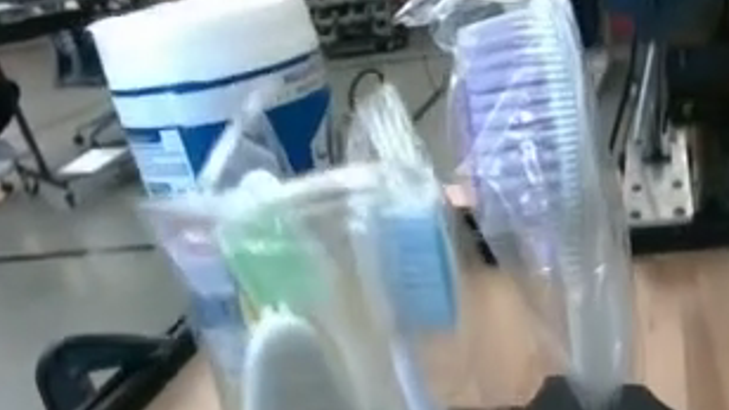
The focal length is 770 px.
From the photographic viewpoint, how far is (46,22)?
3788 mm

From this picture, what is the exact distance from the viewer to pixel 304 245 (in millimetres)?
146

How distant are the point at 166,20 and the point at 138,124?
52 mm

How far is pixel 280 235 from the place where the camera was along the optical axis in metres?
0.147

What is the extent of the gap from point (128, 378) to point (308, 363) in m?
0.346

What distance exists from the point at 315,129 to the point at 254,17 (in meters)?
0.057

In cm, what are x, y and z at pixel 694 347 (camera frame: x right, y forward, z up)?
(16.8, 36.6, -7.2)

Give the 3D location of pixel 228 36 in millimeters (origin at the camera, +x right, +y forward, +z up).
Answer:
(-58, 368, 73)

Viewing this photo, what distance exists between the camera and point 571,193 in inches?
4.01

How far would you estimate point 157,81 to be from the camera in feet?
1.224

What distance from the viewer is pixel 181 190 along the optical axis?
39.5cm

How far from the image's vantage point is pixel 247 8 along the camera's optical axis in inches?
14.78

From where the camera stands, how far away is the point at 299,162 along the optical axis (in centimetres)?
38.6

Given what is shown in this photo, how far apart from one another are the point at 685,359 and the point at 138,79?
291 mm
